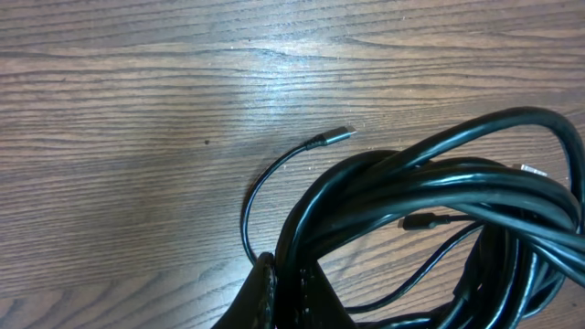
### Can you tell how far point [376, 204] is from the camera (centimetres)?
7.8 cm

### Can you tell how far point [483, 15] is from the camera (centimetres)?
24.6 cm

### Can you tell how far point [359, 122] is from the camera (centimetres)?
23.9 cm

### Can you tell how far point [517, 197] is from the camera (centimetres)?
8.3 cm

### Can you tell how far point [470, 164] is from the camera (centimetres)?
8.4 cm

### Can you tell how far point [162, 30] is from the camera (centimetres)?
19.7 cm

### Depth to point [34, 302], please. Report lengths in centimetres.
21.0 cm

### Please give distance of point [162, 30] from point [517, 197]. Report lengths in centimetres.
21.4 cm

